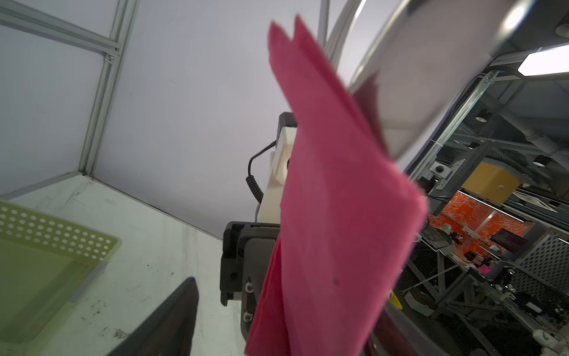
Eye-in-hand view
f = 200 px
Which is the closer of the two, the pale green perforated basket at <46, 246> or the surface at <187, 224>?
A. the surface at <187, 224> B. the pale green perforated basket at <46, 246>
B.
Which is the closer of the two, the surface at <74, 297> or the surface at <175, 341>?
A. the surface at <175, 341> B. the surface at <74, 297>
A.
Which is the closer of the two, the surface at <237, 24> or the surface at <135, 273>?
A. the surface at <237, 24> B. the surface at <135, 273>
B.
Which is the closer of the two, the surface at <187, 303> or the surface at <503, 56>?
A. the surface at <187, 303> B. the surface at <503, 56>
A.
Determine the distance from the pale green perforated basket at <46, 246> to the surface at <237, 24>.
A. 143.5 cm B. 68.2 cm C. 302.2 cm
B.
